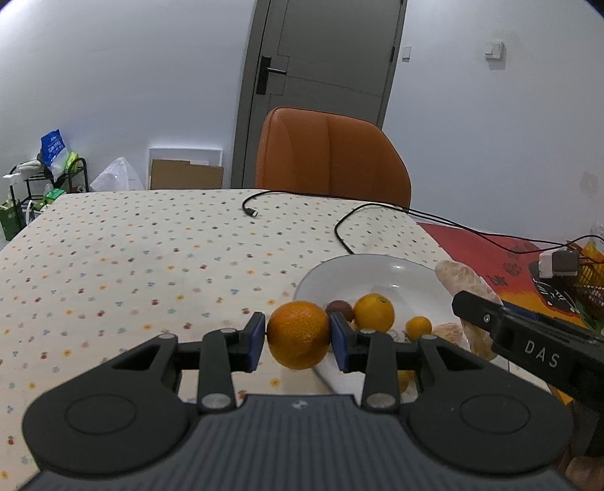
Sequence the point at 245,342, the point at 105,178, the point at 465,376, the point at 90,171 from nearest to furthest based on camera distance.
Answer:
1. the point at 465,376
2. the point at 245,342
3. the point at 105,178
4. the point at 90,171

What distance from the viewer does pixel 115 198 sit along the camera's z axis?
1.356ft

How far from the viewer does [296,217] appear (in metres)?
0.451

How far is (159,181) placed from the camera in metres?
1.513

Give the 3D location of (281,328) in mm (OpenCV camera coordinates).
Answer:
(-9, 37, 135)

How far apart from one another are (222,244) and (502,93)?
1.097 metres

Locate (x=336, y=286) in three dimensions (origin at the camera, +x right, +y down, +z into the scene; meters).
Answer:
(0.036, 0.034, 0.274)

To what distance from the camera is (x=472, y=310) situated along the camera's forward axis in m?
0.155

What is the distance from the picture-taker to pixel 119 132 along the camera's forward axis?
134.9 cm

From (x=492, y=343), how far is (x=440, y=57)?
4.864 ft

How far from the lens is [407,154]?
1.408 m

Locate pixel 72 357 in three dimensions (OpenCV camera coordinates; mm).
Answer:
(-190, 88, 166)

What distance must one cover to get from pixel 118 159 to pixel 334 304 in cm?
162.6

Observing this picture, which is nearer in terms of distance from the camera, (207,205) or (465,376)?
(465,376)

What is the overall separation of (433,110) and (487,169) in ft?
1.589

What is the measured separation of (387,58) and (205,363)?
1.910 meters

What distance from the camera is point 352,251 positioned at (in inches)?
14.71

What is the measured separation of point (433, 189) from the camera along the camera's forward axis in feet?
3.938

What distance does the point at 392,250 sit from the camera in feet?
1.342

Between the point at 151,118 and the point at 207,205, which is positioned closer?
the point at 207,205

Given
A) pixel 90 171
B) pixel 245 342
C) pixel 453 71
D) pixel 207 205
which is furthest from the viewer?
pixel 90 171

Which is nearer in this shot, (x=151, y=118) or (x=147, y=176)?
(x=151, y=118)

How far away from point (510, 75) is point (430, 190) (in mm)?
690
